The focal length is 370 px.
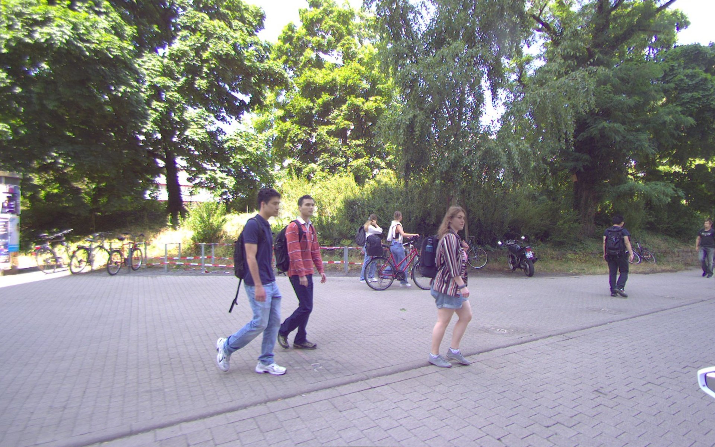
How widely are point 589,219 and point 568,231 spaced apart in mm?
2724

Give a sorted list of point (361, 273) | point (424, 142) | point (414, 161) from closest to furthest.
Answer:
point (361, 273) < point (424, 142) < point (414, 161)

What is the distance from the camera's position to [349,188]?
16712mm

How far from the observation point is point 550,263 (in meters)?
13.3

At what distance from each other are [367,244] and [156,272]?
551cm

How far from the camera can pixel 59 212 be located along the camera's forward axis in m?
15.8

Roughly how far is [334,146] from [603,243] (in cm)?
1607

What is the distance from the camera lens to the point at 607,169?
16.3m

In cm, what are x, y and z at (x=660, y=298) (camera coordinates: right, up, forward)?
(647, -150, 791)

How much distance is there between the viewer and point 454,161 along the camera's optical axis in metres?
10.1

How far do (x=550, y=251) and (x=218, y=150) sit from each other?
14788mm

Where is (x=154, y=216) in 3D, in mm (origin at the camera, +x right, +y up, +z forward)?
(-8387, 361, 14957)

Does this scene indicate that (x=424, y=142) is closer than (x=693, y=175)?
Yes

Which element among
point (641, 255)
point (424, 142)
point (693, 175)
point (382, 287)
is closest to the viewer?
point (382, 287)

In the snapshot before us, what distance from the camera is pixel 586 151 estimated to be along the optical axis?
52.5 feet

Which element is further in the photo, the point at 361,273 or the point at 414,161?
the point at 414,161

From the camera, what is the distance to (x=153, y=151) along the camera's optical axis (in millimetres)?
15985

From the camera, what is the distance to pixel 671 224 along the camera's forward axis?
17.6 m

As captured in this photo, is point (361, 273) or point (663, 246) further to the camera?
point (663, 246)

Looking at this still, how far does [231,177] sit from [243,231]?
13465 millimetres

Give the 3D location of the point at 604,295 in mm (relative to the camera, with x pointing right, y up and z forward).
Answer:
(5374, -1467, 8049)

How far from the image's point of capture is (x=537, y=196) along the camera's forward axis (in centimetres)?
1557

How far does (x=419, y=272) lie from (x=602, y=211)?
58.0 ft
